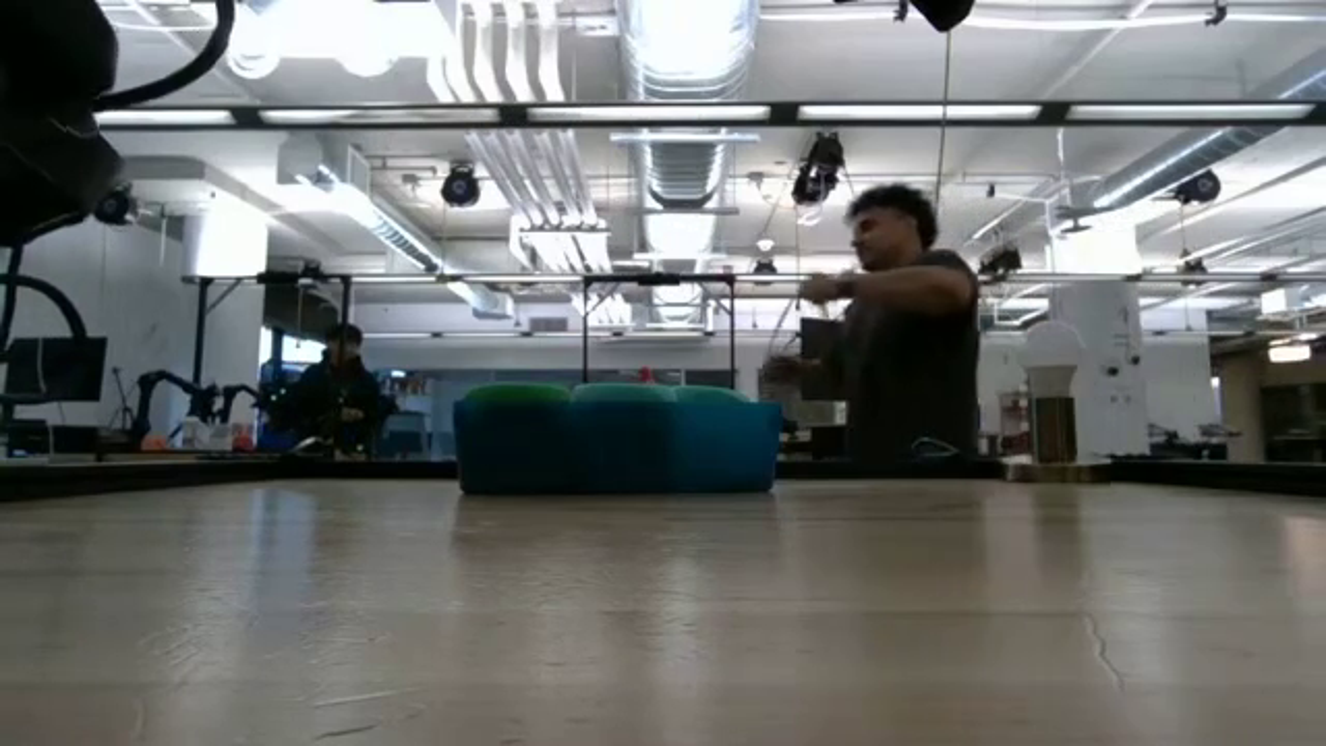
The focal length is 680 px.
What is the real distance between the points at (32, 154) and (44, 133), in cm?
1.0
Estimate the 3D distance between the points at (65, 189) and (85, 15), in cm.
8.4
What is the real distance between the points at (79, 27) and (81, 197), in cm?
8.7
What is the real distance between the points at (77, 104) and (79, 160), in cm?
7.0
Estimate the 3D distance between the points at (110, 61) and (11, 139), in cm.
7.3
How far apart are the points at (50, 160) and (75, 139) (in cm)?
1.5
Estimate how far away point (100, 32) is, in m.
0.18
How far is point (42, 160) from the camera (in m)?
0.23
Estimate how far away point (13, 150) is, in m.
0.22
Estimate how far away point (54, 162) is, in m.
0.23
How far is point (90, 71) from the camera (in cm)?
17.5
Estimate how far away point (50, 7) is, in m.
0.17
